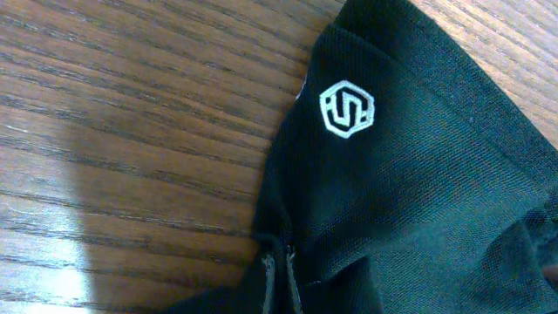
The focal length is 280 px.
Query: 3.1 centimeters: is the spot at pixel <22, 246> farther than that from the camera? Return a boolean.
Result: true
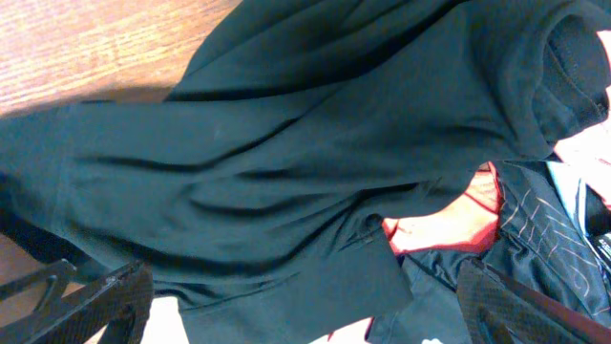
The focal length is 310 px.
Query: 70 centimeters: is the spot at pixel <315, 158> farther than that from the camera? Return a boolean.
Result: false
